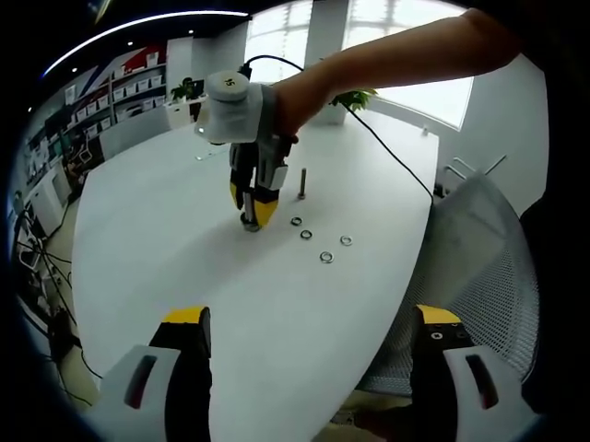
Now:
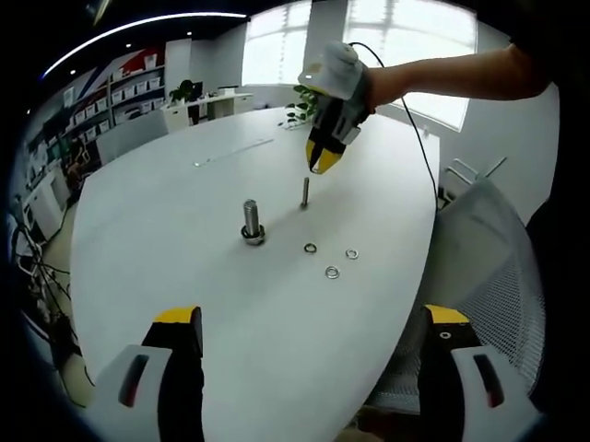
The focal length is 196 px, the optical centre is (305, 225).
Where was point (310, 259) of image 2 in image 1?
[305, 244]
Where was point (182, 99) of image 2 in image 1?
[184, 97]
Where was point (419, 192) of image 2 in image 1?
[414, 187]
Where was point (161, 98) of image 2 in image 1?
[163, 96]
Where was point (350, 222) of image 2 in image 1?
[345, 212]
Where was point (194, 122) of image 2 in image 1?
[195, 119]
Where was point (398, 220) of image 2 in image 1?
[393, 211]
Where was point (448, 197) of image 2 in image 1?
[445, 194]
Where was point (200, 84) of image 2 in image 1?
[201, 82]
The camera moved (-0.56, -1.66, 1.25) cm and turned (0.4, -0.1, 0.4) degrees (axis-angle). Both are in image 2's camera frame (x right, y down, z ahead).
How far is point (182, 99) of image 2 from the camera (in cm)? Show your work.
In image 1: (184, 97)
Lens distortion: too large to triangulate
Depth ≈ 210.3 cm
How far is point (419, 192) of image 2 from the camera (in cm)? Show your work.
In image 1: (414, 187)
Lens distortion: too large to triangulate
Depth ≈ 47.2 cm
